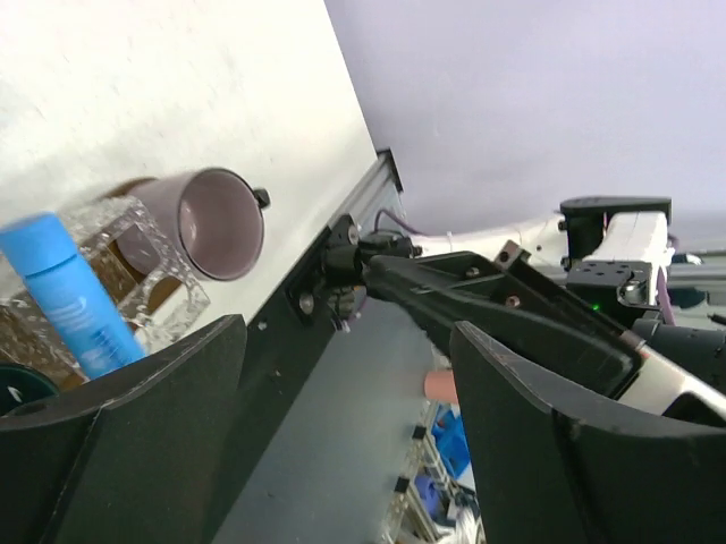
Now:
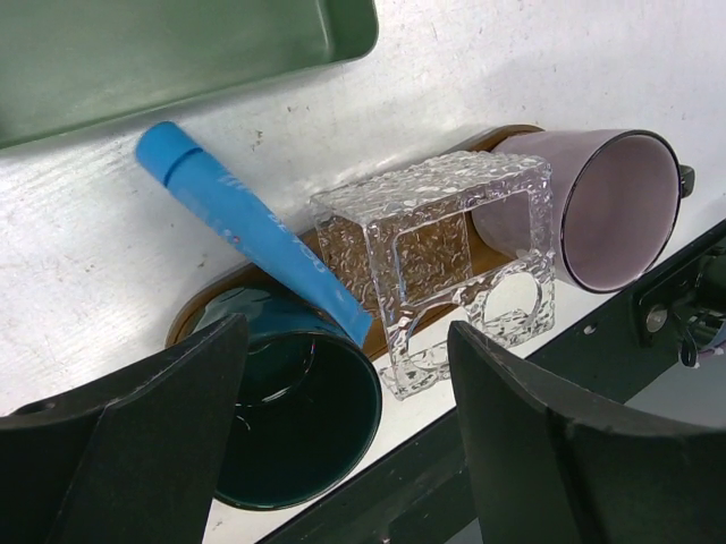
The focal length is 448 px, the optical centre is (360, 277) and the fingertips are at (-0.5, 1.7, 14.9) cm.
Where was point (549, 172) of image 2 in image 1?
[143, 206]
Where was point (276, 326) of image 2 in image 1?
out of view
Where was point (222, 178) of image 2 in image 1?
out of view
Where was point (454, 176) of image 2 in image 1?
[78, 224]
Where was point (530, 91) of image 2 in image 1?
[146, 153]
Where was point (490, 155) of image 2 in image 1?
[98, 204]
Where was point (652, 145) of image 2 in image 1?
[227, 177]
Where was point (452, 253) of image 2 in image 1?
[116, 283]
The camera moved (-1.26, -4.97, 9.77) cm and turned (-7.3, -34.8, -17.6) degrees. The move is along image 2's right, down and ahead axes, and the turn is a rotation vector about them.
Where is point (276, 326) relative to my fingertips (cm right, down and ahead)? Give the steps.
In image 1: out of view, so can't triangulate
Estimated depth ≈ 18.7 cm
Right of the camera = (x − centre x) × depth / focal length = (276 − 360) × 18.7 / 448 = -3.5 cm
Down from the camera = (y − centre y) × depth / focal length = (326 − 277) × 18.7 / 448 = 2.0 cm
Offset = (right, down, depth) − fingertips = (-3.5, 2.0, 18.7) − (-0.5, 1.7, 14.9) = (-3.0, 0.3, 3.8) cm
Between the fingers? no
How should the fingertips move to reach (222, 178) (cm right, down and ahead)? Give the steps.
In image 1: out of view, so can't triangulate
Estimated depth ≈ 22.6 cm
Right of the camera = (x − centre x) × depth / focal length = (222 − 360) × 22.6 / 448 = -7.0 cm
Down from the camera = (y − centre y) × depth / focal length = (178 − 277) × 22.6 / 448 = -5.0 cm
Offset = (right, down, depth) − fingertips = (-7.0, -5.0, 22.6) − (-0.5, 1.7, 14.9) = (-6.5, -6.7, 7.7) cm
Between the fingers? no
